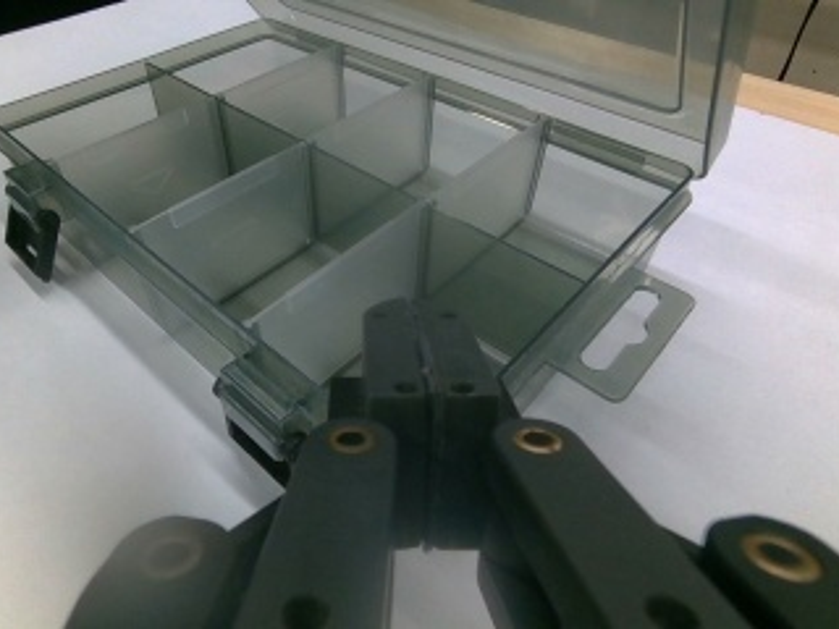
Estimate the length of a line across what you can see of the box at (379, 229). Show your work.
True size ≈ 20.5 cm
Edge pixels: (9, 229), (664, 229)
Apparent size = 664 - 9 = 655 px
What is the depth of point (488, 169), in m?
0.172
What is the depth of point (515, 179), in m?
0.189
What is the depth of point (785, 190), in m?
0.225
